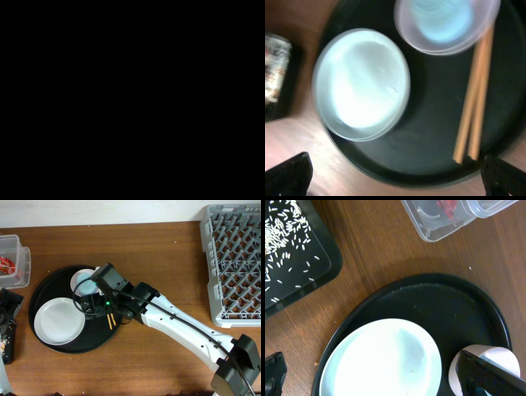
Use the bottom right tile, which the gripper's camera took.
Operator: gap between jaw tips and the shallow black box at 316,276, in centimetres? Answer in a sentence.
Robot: The gap between the jaw tips and the shallow black box at 316,276 is about 16.4 centimeters.
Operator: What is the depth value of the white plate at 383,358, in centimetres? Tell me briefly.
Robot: The depth of the white plate at 383,358 is 26.7 centimeters.
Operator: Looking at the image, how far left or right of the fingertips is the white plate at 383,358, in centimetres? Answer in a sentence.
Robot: Compared with the fingertips, the white plate at 383,358 sits off to the side by 1.6 centimeters to the right.
